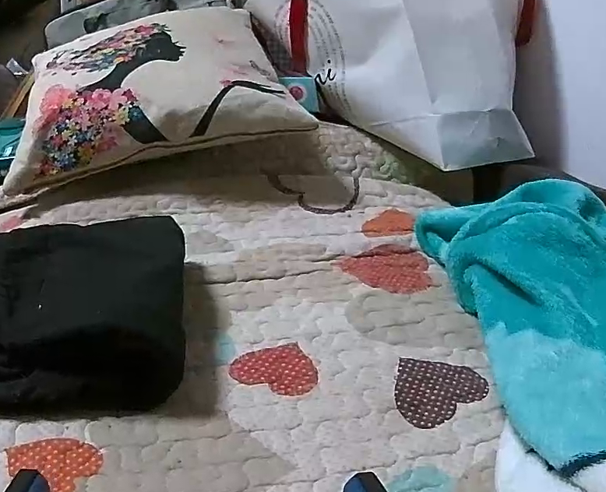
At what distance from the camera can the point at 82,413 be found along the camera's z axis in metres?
0.28

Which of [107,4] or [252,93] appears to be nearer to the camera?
[252,93]

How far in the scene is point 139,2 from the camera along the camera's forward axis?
821 millimetres

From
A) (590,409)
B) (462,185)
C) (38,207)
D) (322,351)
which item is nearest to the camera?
(590,409)

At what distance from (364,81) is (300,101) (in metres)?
0.12

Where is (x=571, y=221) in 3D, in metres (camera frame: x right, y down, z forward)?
(0.233, -0.033, 0.369)

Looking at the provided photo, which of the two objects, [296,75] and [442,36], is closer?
[442,36]

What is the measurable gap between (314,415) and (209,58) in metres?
0.47

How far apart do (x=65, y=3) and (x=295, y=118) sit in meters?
0.65

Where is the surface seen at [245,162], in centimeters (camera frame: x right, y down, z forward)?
(-7.5, -11.6, 65.0)

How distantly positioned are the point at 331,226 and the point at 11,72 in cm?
80.2

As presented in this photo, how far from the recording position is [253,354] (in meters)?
0.36

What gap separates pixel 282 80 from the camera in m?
0.72

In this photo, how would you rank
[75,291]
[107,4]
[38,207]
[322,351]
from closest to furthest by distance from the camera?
[75,291] → [322,351] → [38,207] → [107,4]

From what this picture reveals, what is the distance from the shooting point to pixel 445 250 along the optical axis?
476 millimetres

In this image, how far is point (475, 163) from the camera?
2.017 ft

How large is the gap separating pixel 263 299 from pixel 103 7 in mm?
750

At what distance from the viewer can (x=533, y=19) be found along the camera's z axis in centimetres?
66.5

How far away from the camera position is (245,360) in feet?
1.15

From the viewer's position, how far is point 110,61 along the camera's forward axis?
567mm

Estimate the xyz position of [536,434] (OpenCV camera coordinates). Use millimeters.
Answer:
(134, 93, 228)

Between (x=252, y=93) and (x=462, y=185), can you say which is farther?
(x=462, y=185)

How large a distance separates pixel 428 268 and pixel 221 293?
0.21 m
